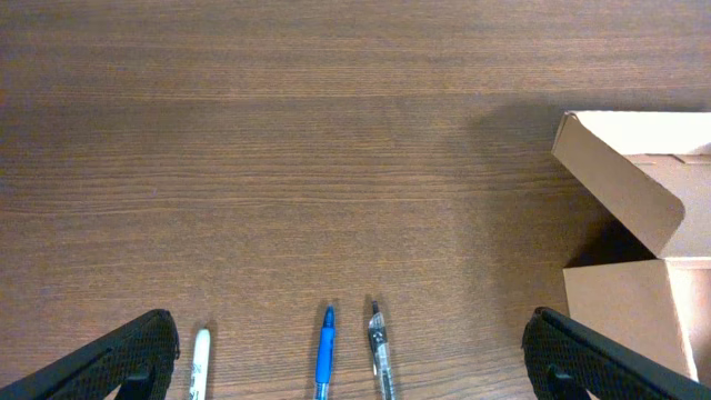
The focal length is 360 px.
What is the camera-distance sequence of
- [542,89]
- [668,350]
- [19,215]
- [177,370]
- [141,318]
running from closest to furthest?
[141,318] → [668,350] → [177,370] → [19,215] → [542,89]

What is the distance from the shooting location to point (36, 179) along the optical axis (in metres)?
0.313

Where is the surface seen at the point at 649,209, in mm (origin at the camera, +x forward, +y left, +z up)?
(223, -182, -5)

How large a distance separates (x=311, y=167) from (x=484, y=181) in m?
0.160

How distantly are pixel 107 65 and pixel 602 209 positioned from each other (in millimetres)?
488

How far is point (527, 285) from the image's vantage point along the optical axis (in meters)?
0.310

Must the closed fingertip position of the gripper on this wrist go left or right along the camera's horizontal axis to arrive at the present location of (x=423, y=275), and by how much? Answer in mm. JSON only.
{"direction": "right", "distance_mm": 58}

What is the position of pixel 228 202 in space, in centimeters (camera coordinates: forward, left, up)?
(31.6, 11.3, -0.2)

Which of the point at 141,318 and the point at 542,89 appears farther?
the point at 542,89

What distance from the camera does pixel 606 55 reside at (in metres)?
0.374

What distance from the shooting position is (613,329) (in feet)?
0.833

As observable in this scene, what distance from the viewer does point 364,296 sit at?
0.302 meters

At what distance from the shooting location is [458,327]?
299 mm

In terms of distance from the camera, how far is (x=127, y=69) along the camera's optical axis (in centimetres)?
34.4

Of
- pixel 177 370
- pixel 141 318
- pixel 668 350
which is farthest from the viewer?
pixel 177 370

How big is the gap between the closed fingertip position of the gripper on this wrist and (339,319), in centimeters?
21.1

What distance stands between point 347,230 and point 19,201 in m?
0.283

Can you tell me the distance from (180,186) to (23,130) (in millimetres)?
154

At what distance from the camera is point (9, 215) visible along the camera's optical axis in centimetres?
30.4

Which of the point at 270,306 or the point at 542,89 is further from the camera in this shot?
the point at 542,89

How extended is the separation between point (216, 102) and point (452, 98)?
227mm

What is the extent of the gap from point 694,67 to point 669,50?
3.0 cm

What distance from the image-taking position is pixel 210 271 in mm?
300

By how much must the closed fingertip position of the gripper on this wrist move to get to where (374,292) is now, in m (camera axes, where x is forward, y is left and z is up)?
(0.207, -0.016, -0.043)

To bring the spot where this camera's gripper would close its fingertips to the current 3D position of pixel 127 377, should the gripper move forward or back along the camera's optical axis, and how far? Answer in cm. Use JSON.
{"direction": "back", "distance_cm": 2.0}

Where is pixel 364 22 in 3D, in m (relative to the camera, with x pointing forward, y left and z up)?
(0.369, -0.008, 0.183)

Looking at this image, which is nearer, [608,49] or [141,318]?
[141,318]
